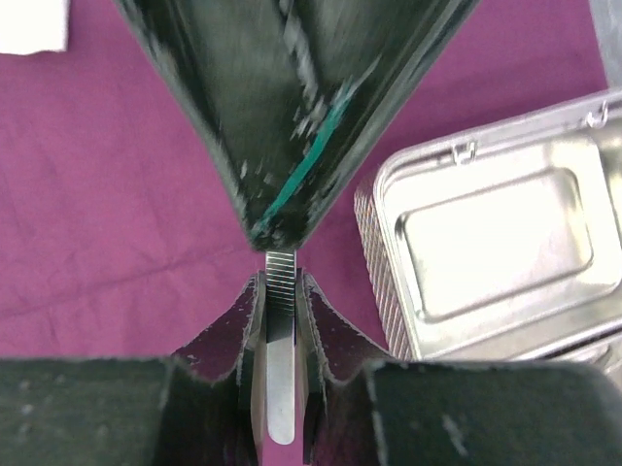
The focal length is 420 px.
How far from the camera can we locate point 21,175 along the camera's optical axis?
27.5 centimetres

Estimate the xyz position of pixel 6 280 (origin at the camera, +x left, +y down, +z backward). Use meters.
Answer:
(0.208, 0.032, -0.272)

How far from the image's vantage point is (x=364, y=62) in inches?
2.68

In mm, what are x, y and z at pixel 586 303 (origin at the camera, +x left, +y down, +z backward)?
(-237, 61, -373)

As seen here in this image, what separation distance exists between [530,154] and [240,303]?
33.3 centimetres

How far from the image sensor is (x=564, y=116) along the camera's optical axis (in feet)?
0.981

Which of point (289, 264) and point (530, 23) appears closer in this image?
point (289, 264)

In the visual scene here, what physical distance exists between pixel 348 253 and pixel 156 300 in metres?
0.148

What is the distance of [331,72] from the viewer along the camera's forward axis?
0.070 meters

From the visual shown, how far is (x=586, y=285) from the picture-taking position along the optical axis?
377mm

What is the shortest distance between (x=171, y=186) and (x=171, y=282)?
0.069 m

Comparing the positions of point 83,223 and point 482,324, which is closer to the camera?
point 83,223

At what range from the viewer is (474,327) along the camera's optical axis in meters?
0.351

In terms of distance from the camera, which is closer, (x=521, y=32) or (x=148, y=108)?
(x=148, y=108)

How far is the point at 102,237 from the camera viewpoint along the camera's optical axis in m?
0.287

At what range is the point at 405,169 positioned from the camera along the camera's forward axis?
0.282m

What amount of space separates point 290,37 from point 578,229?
389 millimetres

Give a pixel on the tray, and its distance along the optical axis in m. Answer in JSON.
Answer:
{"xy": [498, 233], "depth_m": 0.357}
